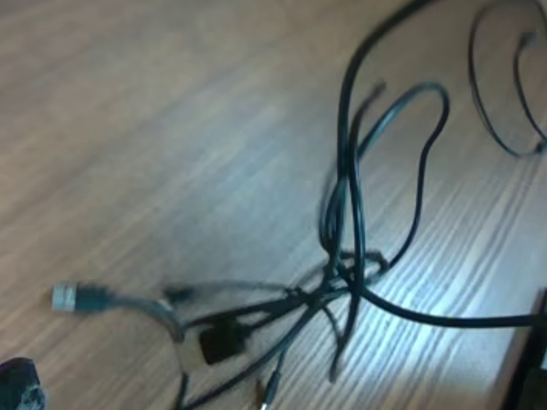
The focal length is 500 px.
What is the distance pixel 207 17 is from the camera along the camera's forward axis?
1.280ft

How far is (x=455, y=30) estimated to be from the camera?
1.933ft

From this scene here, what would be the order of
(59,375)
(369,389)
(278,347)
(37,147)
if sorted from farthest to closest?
(369,389) > (278,347) > (37,147) > (59,375)

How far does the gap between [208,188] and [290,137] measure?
0.090 meters

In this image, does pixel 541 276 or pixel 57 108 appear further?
pixel 541 276

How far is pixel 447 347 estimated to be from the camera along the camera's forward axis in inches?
17.63

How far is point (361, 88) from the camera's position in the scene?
1.540 feet

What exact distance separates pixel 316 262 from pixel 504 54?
17.34 inches

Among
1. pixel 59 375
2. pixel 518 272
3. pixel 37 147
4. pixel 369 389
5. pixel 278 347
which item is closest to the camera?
pixel 59 375

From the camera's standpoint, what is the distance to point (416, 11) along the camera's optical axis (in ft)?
1.804

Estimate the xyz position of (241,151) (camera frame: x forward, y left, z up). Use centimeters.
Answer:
(37.7, 2.4, 4.0)

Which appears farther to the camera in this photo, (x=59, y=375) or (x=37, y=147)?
(x=37, y=147)

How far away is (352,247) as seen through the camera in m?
0.413

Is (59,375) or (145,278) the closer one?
(59,375)

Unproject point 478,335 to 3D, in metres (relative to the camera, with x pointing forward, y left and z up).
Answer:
(0.476, -0.199, -0.126)

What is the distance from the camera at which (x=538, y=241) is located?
57.7cm

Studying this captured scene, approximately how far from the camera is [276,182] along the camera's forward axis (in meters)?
0.387

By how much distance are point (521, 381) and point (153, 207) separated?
1.348 feet

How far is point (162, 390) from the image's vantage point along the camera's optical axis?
0.301 m

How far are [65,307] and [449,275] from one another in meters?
0.343

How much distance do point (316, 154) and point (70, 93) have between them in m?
0.195

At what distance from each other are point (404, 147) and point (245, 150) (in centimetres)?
18.1

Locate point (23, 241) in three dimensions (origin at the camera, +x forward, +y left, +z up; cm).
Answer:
(28.0, 13.9, -2.0)
